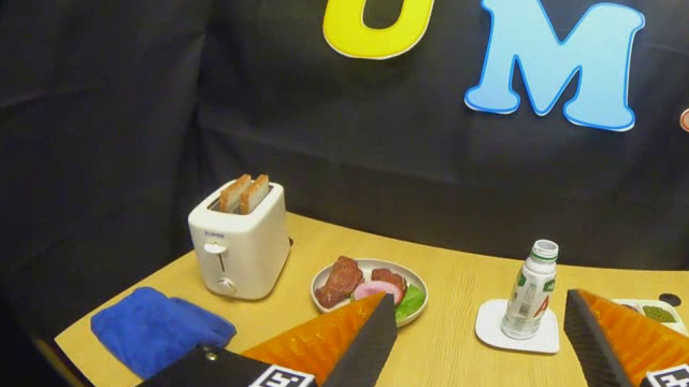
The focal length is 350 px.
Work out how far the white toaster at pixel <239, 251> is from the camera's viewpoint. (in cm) 55.7 centimeters.
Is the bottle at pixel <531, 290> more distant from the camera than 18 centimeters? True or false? True.
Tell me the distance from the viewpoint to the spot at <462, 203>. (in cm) 73.6 centimeters.
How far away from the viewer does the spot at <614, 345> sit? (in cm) 7.7 centimeters.
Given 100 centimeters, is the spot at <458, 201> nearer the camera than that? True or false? True.
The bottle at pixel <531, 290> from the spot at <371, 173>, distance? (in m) 0.487 meters.
